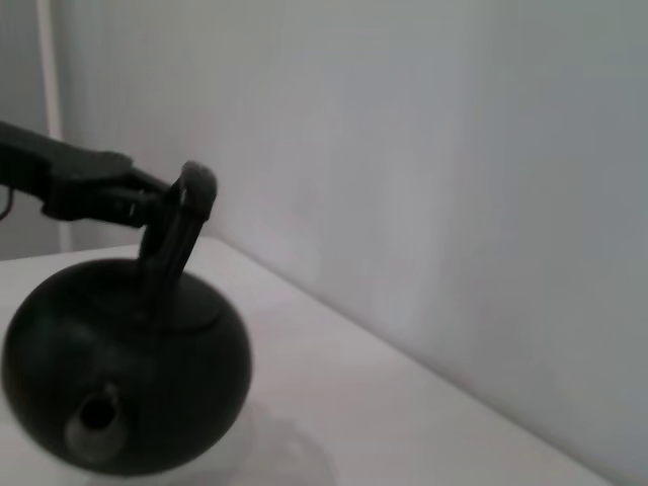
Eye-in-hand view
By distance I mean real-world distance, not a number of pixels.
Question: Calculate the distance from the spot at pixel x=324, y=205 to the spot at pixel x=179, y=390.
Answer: About 14.1 in

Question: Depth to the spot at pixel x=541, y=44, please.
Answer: About 16.6 in

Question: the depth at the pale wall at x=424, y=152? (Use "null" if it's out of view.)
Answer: About 20.6 in

